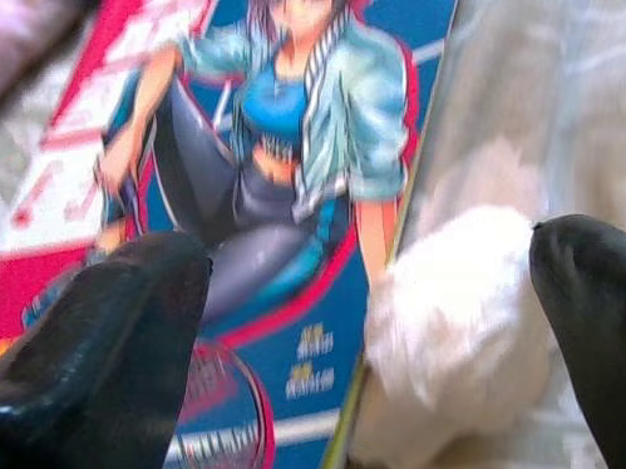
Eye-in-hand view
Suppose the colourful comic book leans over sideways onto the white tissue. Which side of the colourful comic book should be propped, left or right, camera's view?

right

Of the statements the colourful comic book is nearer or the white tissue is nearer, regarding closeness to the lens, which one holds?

the white tissue is nearer

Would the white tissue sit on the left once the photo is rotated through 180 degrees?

yes

